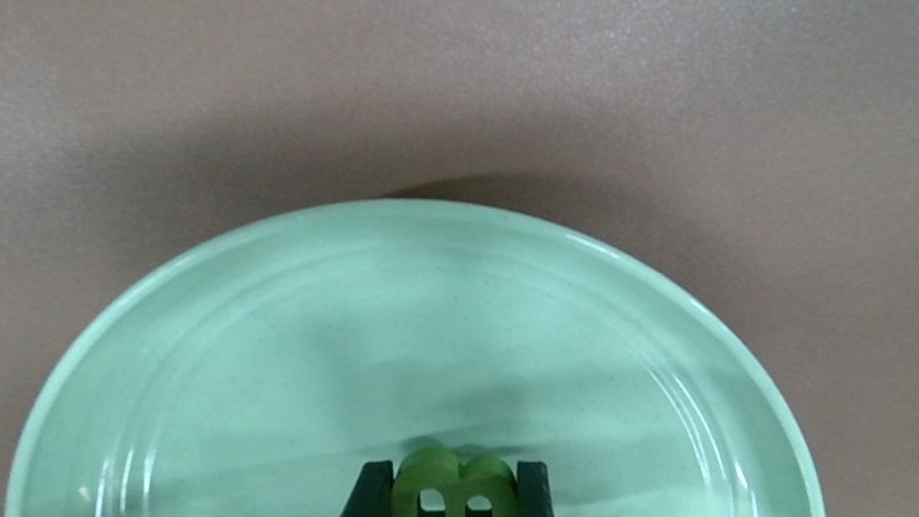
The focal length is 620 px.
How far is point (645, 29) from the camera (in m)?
0.14
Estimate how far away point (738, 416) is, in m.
0.15
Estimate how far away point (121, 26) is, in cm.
14.1
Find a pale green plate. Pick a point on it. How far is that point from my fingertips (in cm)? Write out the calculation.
Where the fingertips would meet: at (453, 495), depth ≈ 16.4 cm
Pale green plate: at (318, 342), depth ≈ 15.8 cm
Forward = object depth − fingertip depth = 15.8 − 16.4 = -0.6 cm
Right of the fingertips ≈ -3.4 cm
Down from the fingertips ≈ -4.1 cm
Total distance = √(forward² + right² + down²) = √((-0.6)² + (-3.4)² + (-4.1)²) = 5.4 cm
